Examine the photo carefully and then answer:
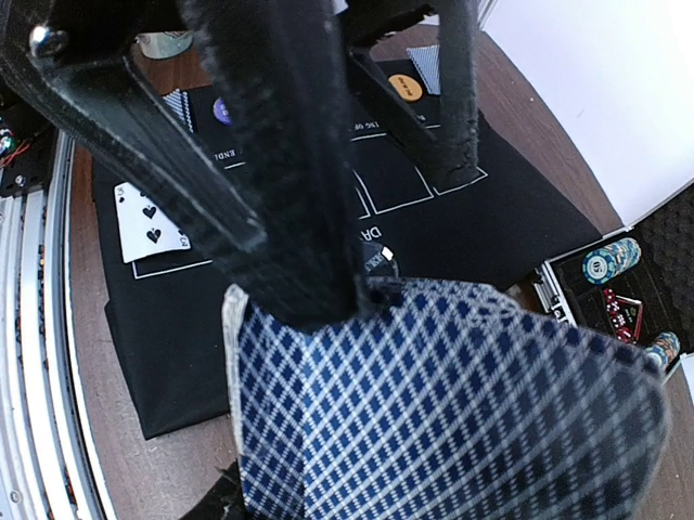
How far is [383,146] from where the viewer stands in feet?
1.31

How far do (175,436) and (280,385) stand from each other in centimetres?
24.7

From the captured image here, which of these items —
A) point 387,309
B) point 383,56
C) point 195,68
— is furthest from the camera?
point 383,56

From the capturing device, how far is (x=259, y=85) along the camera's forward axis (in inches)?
1.39

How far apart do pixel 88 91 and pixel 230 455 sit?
0.27 metres

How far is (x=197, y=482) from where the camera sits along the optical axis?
0.753 feet

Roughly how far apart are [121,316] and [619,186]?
0.65m

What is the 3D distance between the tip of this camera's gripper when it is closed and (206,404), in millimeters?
195

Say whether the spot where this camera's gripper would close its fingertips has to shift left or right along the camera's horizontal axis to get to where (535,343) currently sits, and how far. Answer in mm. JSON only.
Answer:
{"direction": "right", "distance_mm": 23}

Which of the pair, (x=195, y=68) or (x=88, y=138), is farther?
(x=195, y=68)

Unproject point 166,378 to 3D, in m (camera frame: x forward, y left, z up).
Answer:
(0.244, 0.140, -0.092)

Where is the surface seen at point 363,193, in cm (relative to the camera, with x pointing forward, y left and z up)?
(36.6, -1.2, 6.4)

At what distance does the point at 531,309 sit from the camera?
35.7cm

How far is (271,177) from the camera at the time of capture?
42mm

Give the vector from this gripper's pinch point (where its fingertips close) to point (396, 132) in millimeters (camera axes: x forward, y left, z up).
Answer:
(27, -13, 97)

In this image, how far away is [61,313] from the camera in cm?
25.5

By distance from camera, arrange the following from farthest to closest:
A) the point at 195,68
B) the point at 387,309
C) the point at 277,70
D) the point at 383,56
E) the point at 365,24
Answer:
the point at 383,56, the point at 195,68, the point at 365,24, the point at 387,309, the point at 277,70

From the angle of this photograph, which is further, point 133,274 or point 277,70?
point 133,274

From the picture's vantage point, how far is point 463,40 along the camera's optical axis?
95 millimetres

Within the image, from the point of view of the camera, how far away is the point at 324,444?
0.06 meters

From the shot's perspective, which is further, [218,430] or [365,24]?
[218,430]

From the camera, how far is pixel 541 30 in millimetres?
504

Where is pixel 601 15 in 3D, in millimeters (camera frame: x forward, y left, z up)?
(389, -383, 371)

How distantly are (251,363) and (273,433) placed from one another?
0.050ft

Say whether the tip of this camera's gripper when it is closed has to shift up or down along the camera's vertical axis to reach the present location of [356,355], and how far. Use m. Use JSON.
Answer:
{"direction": "up", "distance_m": 0.038}

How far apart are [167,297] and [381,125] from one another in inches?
9.14

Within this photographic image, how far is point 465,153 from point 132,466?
1.009ft
